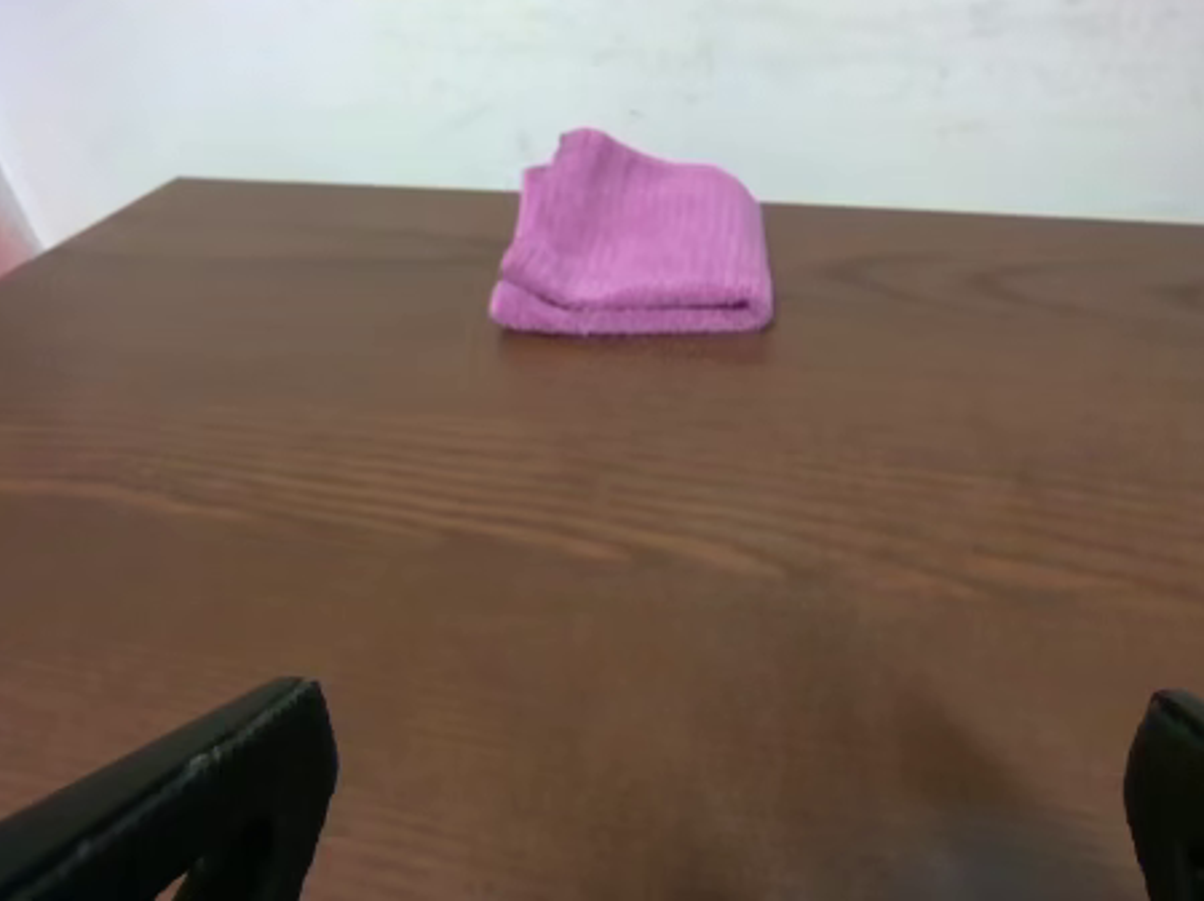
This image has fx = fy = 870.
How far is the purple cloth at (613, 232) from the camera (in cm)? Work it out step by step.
True span ≈ 13.5 cm
Edges: (517, 232), (761, 232)
Span in pixels = 761 − 517 = 244 px
Depth = focal length × true span / span in pixels = 870 × 13.5 / 244 = 48.1 cm
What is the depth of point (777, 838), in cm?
24.6
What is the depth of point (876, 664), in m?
0.294
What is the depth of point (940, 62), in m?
0.586
